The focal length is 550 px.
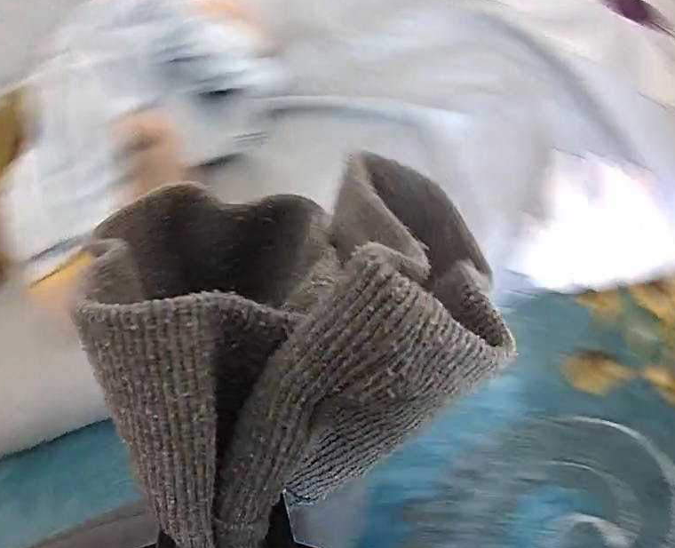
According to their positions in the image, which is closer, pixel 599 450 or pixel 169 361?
pixel 169 361

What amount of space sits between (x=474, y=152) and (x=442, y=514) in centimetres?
19.9

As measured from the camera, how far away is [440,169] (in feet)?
1.028

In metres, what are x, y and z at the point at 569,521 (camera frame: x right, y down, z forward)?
(0.120, 0.112, 0.231)

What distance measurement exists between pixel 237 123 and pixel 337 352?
296mm

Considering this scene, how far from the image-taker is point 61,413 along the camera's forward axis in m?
0.324

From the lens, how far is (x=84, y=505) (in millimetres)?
304

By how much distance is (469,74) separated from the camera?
1.166 feet

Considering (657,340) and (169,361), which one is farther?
(657,340)

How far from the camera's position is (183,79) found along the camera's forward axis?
33.7cm

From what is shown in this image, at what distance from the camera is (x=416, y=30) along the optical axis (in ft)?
1.338

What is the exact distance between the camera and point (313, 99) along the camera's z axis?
14.89 inches

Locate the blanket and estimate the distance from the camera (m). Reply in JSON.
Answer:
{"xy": [618, 509], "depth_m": 0.227}

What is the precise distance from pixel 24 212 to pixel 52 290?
0.184 feet

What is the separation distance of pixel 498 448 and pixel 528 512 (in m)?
0.036

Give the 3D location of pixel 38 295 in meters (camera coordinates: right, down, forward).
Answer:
(-0.194, 0.009, 0.320)

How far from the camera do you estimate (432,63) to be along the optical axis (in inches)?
14.80

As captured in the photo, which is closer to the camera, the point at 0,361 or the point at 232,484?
the point at 232,484
